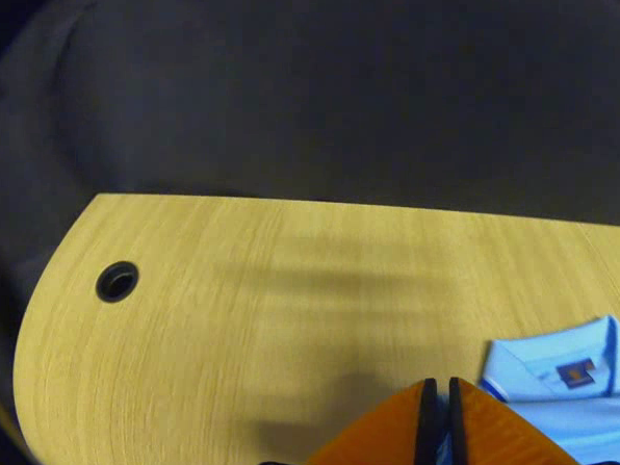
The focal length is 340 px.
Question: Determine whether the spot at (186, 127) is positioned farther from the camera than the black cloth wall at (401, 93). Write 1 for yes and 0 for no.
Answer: 1

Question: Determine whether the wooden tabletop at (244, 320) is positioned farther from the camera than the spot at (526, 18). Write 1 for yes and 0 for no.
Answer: 1

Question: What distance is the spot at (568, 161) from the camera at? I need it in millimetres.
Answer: 247 mm, roughly.

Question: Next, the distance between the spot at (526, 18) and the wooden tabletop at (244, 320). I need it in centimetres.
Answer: Close to 35.3 cm.

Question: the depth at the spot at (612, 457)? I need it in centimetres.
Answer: Estimated at 11.4 cm.

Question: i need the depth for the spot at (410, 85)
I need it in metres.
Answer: Its depth is about 0.234 m.

